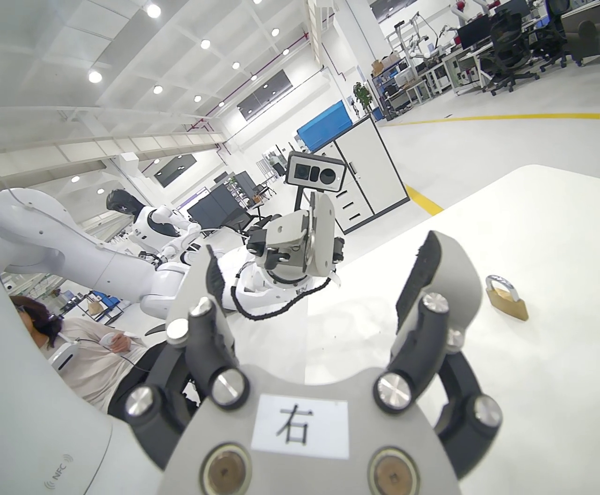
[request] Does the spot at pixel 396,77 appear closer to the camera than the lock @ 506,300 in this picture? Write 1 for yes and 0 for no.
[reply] 0
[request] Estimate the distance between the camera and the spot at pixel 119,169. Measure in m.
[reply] ~4.92 metres
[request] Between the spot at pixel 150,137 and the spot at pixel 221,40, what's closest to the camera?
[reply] the spot at pixel 221,40
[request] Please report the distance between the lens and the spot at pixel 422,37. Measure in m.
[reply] ~4.96 metres
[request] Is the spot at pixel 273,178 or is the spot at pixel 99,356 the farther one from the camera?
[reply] the spot at pixel 273,178
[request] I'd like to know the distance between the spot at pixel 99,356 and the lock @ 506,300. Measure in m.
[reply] ~1.57 metres
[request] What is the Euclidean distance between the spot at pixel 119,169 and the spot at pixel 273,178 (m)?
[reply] ~3.68 metres
